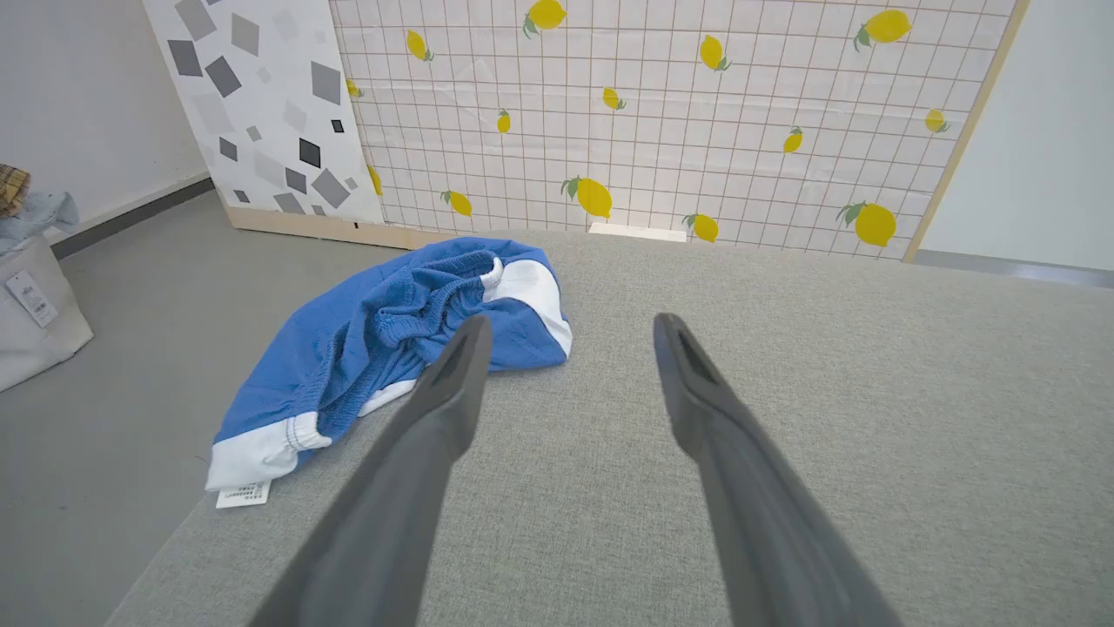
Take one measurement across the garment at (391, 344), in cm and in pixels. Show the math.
Actual size ≈ 21.9 cm
Endpoints: (228, 411), (555, 279)
Size in the image = √((555 − 228)² + (411 − 279)²) = 353 px
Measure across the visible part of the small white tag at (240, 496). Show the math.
Actual size ≈ 2.9 cm
Endpoints: (216, 501), (268, 491)
Size in the image = √((268 − 216)² + (501 − 491)²) = 53 px
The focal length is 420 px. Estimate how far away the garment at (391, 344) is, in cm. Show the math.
Depth = focal length × actual size ÷ size in the image = 420 × 21.9 ÷ 353 = 26.1 cm
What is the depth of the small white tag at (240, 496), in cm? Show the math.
Depth = focal length × actual size ÷ size in the image = 420 × 2.9 ÷ 53 = 23.0 cm
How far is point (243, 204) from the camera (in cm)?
123.2
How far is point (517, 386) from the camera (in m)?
0.283
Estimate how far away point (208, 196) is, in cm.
158.6
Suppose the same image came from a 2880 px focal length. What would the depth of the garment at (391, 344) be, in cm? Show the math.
Depth = focal length × actual size ÷ size in the image = 2880 × 21.9 ÷ 353 = 178.7 cm
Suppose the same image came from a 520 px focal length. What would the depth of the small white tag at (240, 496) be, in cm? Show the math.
Depth = focal length × actual size ÷ size in the image = 520 × 2.9 ÷ 53 = 28.5 cm
